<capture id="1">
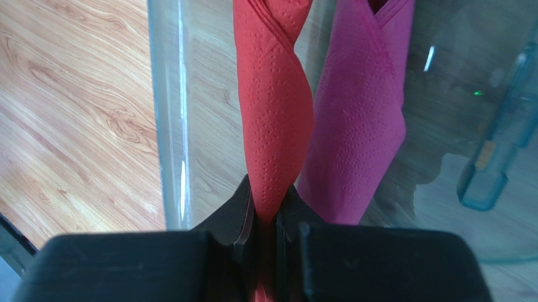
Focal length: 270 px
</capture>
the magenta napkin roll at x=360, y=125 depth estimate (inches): 4
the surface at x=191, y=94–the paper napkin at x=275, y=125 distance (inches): 5
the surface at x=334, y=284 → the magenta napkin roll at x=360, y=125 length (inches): 3
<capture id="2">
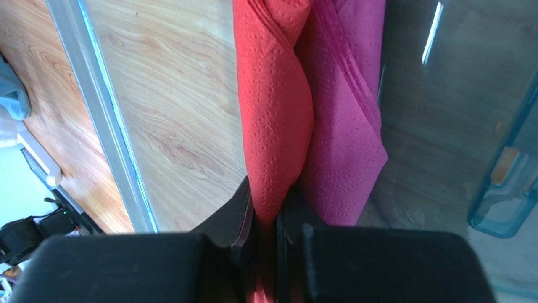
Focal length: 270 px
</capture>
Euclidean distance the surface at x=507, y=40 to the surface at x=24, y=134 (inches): 32
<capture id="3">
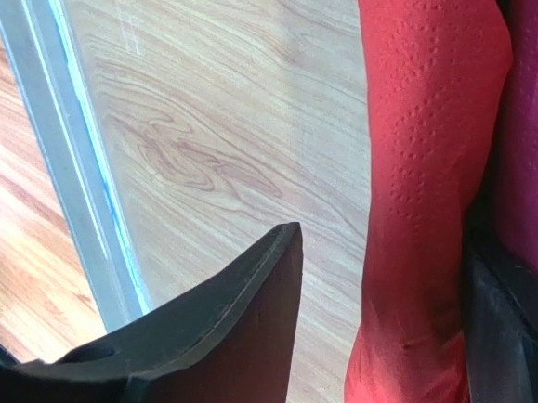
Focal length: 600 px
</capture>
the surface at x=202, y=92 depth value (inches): 9
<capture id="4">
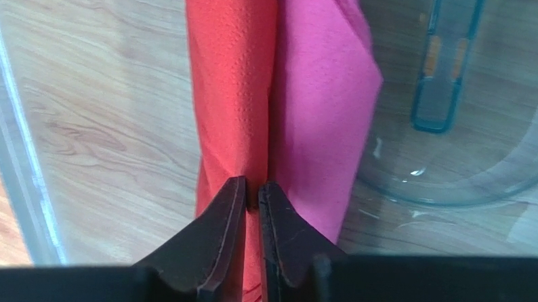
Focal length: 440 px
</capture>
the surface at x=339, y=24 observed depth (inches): 5
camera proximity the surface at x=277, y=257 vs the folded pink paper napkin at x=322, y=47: surface at x=277, y=257
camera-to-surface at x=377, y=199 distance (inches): 7
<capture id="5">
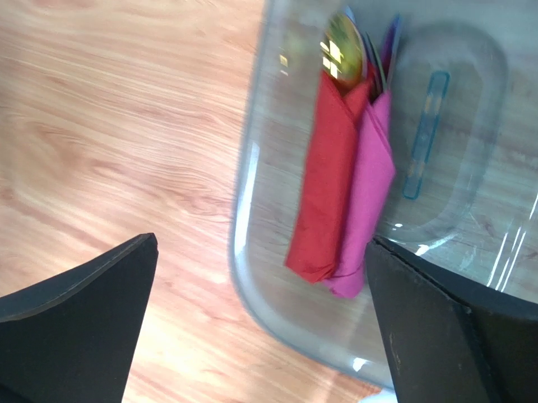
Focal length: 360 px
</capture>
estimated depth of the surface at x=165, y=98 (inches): 15
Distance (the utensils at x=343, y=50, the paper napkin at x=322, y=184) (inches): 4
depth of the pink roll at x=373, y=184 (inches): 11
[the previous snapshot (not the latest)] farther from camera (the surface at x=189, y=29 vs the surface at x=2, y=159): surface at x=2, y=159
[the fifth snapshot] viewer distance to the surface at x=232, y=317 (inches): 15
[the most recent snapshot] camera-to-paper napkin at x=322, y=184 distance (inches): 12
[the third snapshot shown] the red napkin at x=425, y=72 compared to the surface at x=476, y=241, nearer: red napkin at x=425, y=72
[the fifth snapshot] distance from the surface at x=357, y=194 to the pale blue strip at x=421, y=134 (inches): 3
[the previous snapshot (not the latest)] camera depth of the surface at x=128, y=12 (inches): 7
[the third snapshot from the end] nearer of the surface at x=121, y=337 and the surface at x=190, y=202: surface at x=121, y=337
